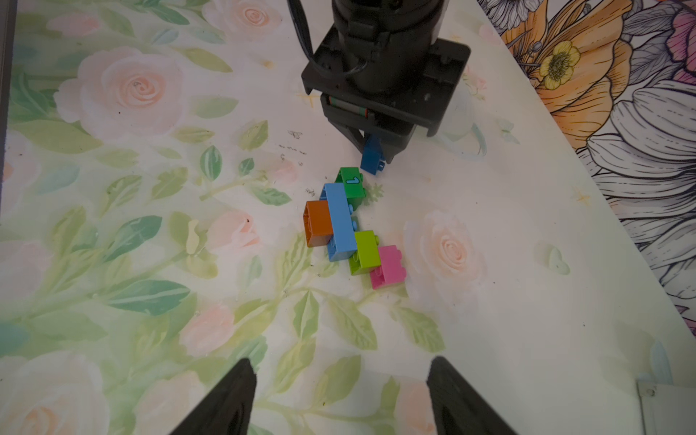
The z-distance from the camera to point 207,78 is 0.274 m.
Point 152,193 has a depth from the camera of 0.217 m.
The depth of point 453,152 is 0.332 m.
From the lens, point 378,39 is about 0.127 m away.
Looking through the camera, point 159,77 is about 0.259 m away.
Point 223,406 sits 0.069 m from the camera.
Relative to the camera, point 144,141 sits at a depth of 0.232 m.
